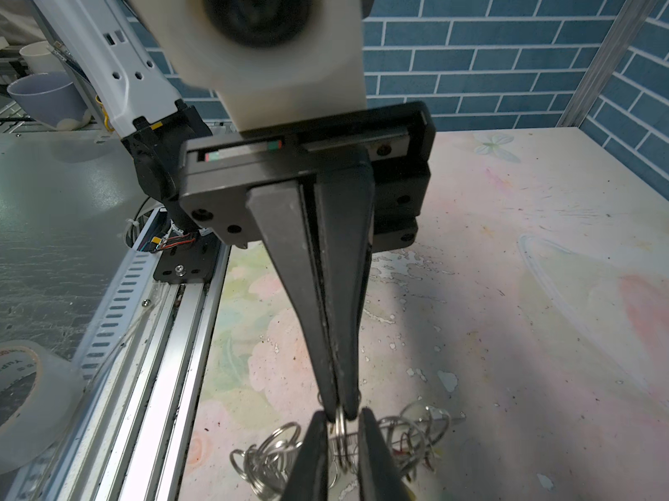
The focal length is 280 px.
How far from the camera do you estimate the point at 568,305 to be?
337 millimetres

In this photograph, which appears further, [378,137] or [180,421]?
[180,421]

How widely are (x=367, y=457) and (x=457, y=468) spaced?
22.7 cm

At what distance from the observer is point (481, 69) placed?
0.592m

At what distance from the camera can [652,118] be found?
51.7 cm

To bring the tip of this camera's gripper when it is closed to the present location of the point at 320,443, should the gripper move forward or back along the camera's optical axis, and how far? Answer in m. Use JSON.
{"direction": "back", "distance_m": 0.017}

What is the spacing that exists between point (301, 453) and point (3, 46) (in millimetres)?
1364

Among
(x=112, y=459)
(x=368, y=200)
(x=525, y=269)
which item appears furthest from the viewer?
(x=525, y=269)

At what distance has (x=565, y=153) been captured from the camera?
1.822 feet

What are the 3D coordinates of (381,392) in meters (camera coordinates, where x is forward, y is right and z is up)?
(0.273, 0.046, -0.131)

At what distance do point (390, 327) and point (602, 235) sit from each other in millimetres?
363

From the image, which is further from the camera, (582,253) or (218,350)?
(582,253)

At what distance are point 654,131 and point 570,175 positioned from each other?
0.573 feet

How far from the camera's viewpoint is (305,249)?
0.089 metres

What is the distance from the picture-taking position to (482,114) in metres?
0.655

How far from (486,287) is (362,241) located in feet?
1.066

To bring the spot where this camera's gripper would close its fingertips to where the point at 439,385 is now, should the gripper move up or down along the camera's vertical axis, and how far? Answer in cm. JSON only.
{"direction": "down", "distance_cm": 7.3}

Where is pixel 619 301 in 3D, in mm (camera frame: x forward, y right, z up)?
(340, 351, -58)

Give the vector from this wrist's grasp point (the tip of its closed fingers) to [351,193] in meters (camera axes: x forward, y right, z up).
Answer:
(0.001, 0.005, 0.072)

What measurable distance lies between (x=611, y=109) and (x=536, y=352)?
59.5 centimetres

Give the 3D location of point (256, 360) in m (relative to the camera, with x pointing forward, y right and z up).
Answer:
(0.297, -0.082, -0.109)

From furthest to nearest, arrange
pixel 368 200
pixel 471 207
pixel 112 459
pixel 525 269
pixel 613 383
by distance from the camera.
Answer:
pixel 471 207 → pixel 525 269 → pixel 613 383 → pixel 112 459 → pixel 368 200

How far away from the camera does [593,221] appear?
0.433 m

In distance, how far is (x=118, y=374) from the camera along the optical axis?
0.288 metres

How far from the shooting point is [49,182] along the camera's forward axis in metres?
0.494

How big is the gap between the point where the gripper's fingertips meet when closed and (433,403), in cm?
21.6

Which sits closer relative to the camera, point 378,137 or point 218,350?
point 378,137
